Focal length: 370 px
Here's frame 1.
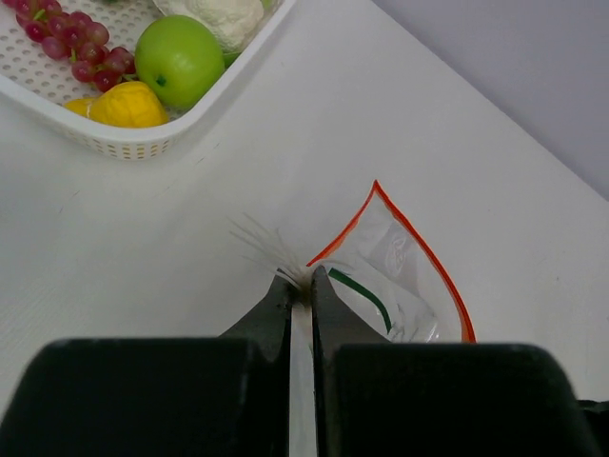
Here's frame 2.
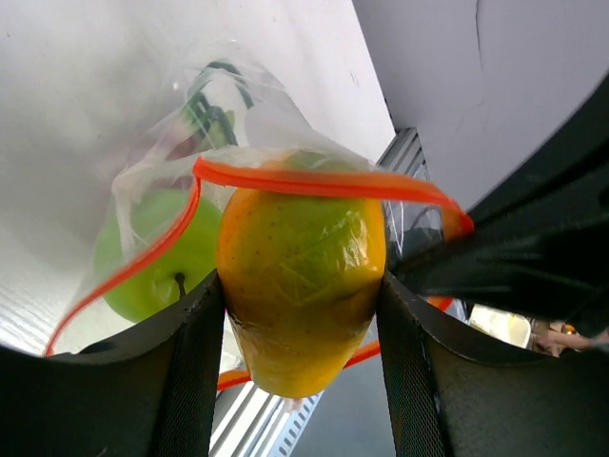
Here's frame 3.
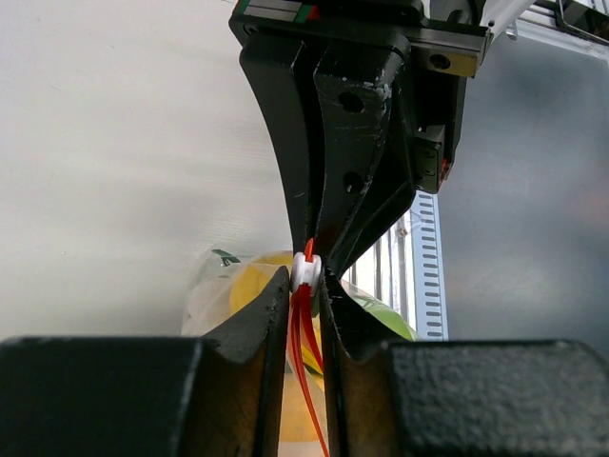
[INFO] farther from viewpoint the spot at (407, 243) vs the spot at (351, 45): the spot at (407, 243)
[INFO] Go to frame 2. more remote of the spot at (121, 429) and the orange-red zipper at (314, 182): the orange-red zipper at (314, 182)
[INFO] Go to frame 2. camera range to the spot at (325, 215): 11.3 cm
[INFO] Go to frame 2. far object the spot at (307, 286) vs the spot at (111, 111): the spot at (111, 111)
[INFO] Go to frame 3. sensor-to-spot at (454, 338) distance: 41.8 cm
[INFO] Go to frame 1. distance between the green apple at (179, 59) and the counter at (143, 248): 17.4 cm
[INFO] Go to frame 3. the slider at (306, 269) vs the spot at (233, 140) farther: the spot at (233, 140)
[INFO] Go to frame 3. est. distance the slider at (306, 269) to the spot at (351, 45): 8.5 cm
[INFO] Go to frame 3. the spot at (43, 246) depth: 34.1 cm
